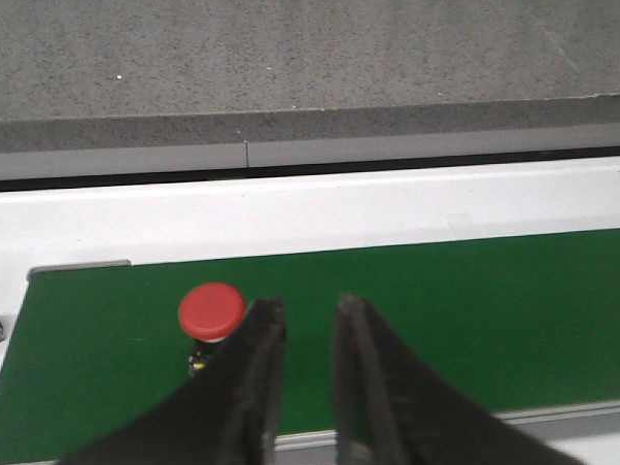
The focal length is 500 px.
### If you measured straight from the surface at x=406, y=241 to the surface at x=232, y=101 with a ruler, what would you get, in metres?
Around 0.230 m, point to point.

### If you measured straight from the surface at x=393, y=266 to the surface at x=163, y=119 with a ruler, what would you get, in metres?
Around 0.269 m, point to point.

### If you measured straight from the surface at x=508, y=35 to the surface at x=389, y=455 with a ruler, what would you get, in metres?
Around 0.659 m, point to point.

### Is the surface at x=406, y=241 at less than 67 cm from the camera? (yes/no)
Yes

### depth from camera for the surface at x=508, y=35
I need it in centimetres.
62.2 cm, roughly.

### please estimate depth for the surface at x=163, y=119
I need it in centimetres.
Its depth is about 49.9 cm.

